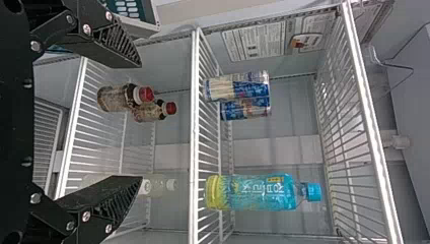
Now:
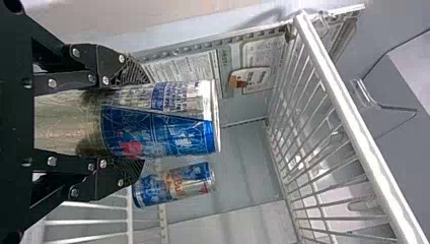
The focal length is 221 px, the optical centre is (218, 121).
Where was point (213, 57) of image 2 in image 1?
[283, 25]
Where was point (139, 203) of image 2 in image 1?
[223, 117]
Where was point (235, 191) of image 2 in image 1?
[283, 125]
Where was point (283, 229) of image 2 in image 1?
[314, 153]
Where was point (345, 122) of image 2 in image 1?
[355, 70]
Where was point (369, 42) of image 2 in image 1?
[408, 16]
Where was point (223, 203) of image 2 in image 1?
[273, 132]
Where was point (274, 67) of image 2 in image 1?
[325, 34]
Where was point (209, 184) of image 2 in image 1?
[268, 110]
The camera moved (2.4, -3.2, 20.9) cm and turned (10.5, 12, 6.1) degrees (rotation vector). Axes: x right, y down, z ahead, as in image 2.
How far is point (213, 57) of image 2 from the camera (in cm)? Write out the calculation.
Same point in image 1: (283, 25)
Lens distortion: small
With the camera's turn undone = (283, 25) rotated by (-10.5, -12, -6.1) degrees = (225, 69)
Disparity in x = 225 - 213 = 12 px
Pixels from centre = 225 - 218 = 7 px
Depth = (focal length * move right - pixels from centre * move ahead) / disparity = (221 * 2.4 - 7 * 20.9) / 12 = (530.4 - 146.3) / 12 = 384.1 / 12 = 32.0 cm
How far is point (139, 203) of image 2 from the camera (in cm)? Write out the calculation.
Same point in image 1: (223, 117)
Lens distortion: small
With the camera's turn undone = (223, 117) rotated by (-10.5, -12, -6.1) degrees = (178, 160)
Disparity in y = 160 - 203 = -43 px
Pixels from centre = 160 - 121 = 39 px
Depth = (focal length * move down - pixels from centre * move ahead) / disparity = (221 * (-3.2) - 39 * 20.9) / (-43) = (-707.2 - 815.1) / (-43) = -1522.3 / (-43) = 35.4 cm
